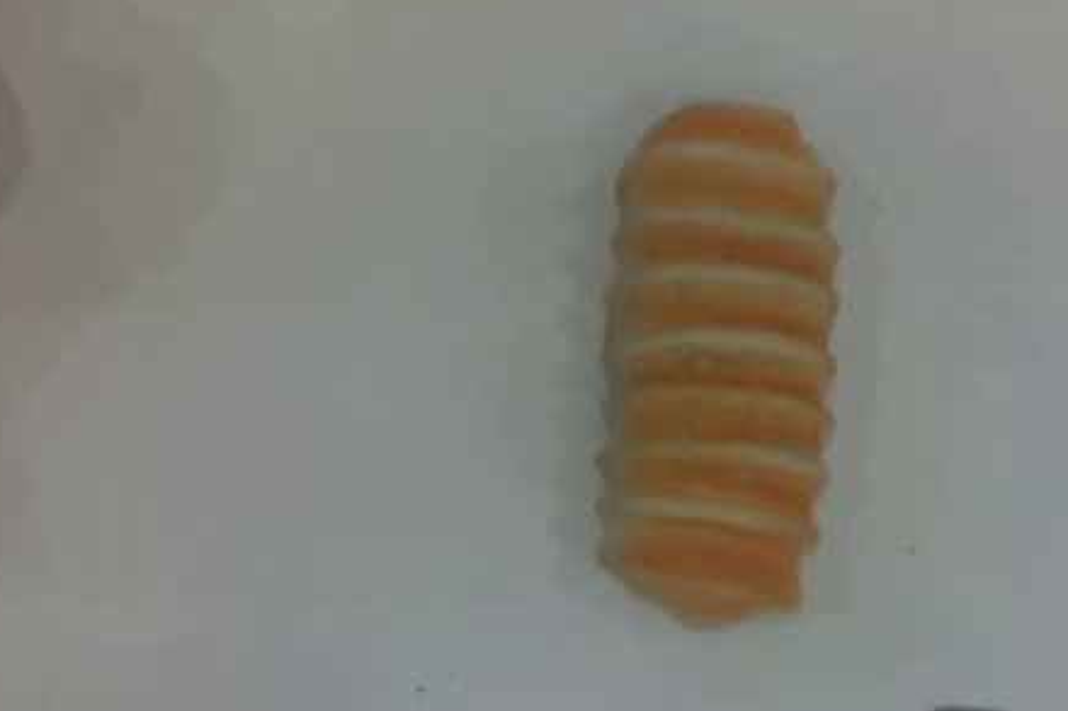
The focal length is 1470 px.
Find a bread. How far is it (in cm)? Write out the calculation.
Location: (724, 304)
Endpoints: (710, 623), (730, 106)
Size in pixels = √((730 - 710)² + (623 - 106)²) = 517 px
Physical size ≈ 14.7 cm
Depth = focal length × physical size / size in pixels = 1470 × 14.7 / 517 = 41.8 cm
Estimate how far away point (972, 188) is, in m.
0.45
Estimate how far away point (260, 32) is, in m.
0.46
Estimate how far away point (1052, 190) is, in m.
0.45
